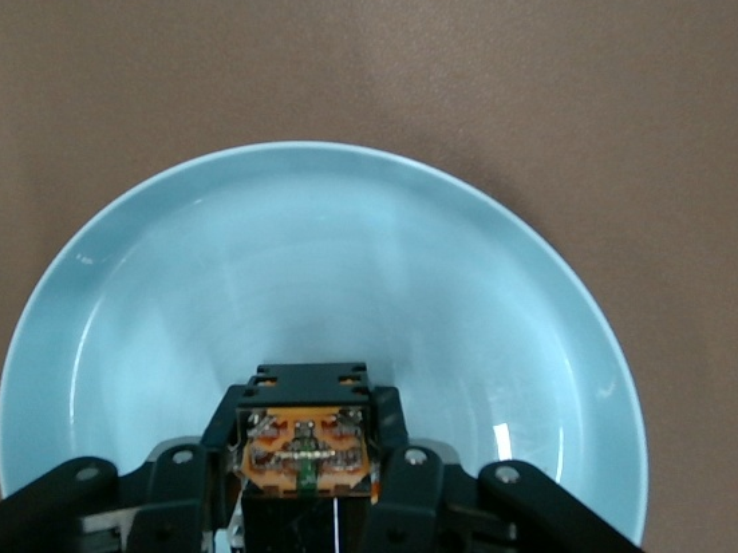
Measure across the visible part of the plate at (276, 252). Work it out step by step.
Actual span ≈ 16.7 cm
Edge pixels: (25, 308), (621, 352)
Span in the image = √((621 − 25)² + (352 − 308)²) = 598 px
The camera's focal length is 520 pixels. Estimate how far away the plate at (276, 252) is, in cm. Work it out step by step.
Depth = focal length × actual span / span in the image = 520 × 16.7 / 598 = 14.5 cm
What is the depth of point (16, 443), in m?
0.160
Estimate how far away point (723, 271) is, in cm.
15.0
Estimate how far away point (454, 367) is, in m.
0.158
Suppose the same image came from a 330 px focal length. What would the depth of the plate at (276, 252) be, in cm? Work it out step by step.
Depth = focal length × actual span / span in the image = 330 × 16.7 / 598 = 9.2 cm
